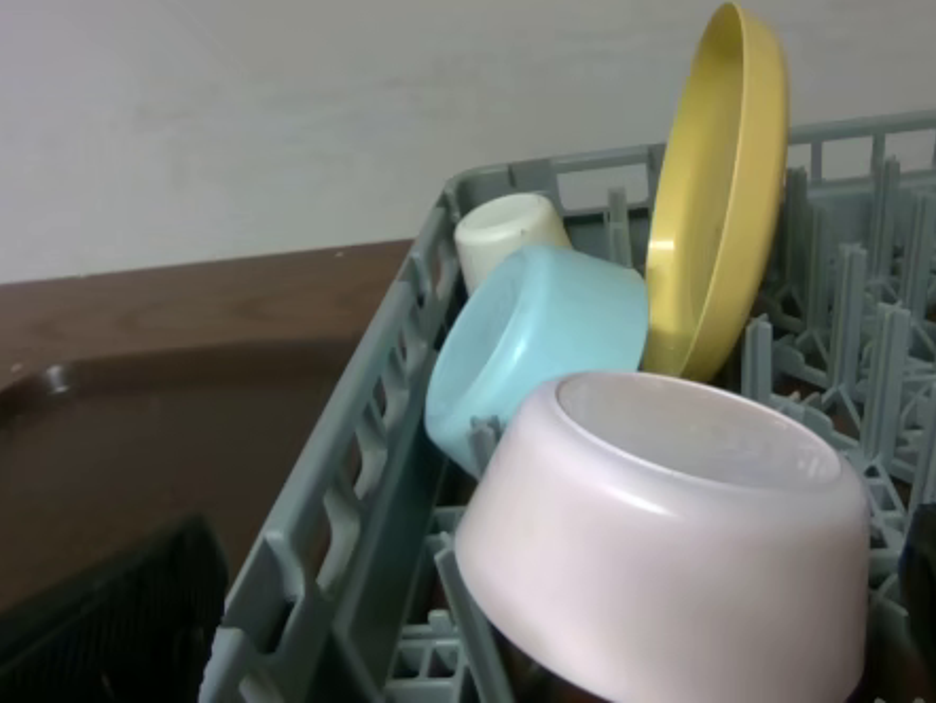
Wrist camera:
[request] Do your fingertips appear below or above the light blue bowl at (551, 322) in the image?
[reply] below
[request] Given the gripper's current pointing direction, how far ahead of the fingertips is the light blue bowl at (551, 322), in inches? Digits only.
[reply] 6.5
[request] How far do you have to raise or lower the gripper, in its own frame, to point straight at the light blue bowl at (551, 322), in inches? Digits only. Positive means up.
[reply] -1.5
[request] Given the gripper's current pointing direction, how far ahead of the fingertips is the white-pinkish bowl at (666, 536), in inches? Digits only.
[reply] 1.8
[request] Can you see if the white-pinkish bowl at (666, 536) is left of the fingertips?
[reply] no
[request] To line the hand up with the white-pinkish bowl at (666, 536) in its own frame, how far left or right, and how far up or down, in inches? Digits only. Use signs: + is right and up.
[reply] (1.0, -1.4)
